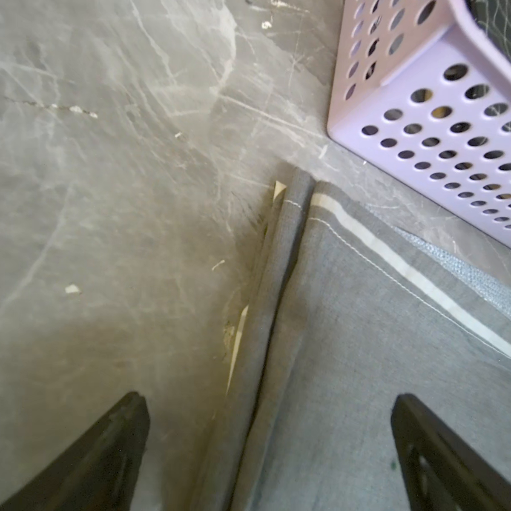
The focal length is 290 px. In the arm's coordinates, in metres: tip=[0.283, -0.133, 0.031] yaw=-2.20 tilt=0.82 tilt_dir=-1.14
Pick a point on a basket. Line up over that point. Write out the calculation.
Basket: pixel (475, 145)
Where the gripper would land: (247, 398)
Gap right in the image ≈ 0.111 m
Gap up in the image ≈ 0.109 m
Image right, in the arm's axes = (cos(yaw), sin(yaw)) = (cos(-2.20), sin(-2.20)) = (-0.589, -0.808)
Image up, in the arm's axes = (-sin(yaw), cos(yaw)) = (0.808, -0.589)
Move = gap right · image right + gap up · image up = 0.111 · (-0.589, -0.808) + 0.109 · (0.808, -0.589) = (0.023, -0.154) m
Target = tip + move = (0.283, -0.133) + (0.023, -0.154) = (0.306, -0.287) m
Length of the move = √(0.023² + (-0.154)²) = 0.156 m
Lined up to begin with (within 0.02 m)? 0.156 ≥ 0.02, so no
